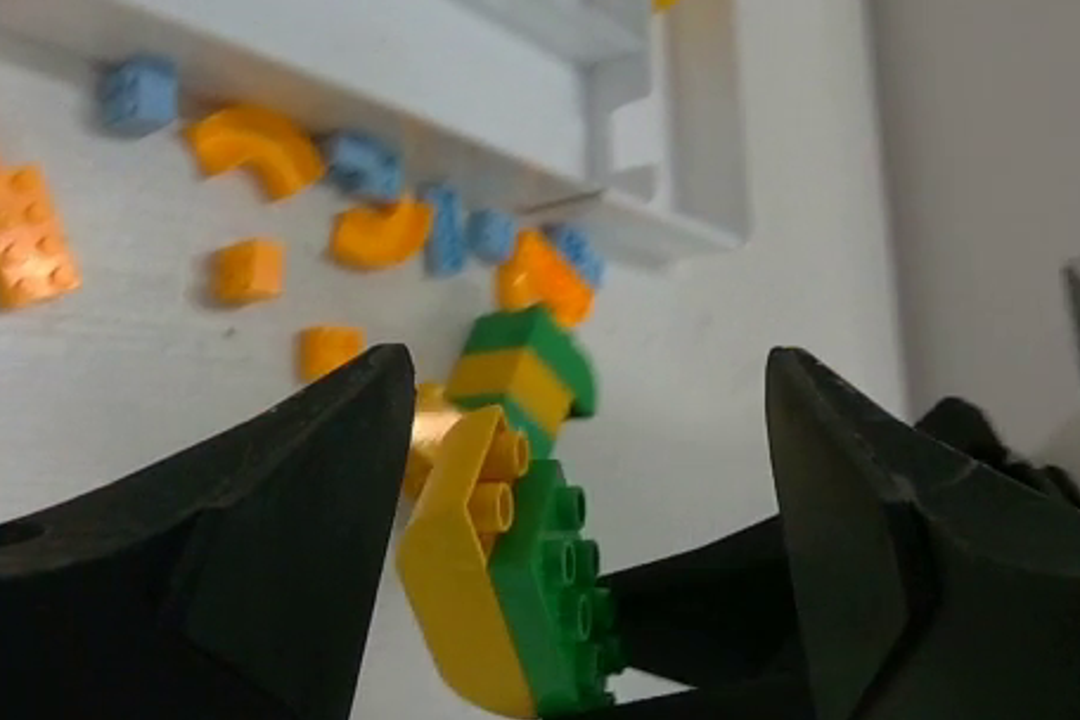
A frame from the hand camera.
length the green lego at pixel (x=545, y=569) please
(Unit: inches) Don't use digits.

Two inches

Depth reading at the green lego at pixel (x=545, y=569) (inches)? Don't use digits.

Seven inches

